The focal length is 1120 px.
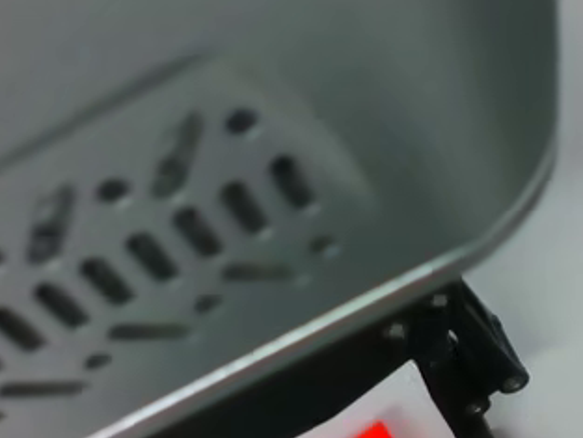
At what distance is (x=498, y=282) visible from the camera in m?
0.291

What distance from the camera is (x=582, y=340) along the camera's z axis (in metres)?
0.276

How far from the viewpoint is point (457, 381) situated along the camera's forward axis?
0.801 feet

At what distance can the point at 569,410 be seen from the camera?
0.880 feet
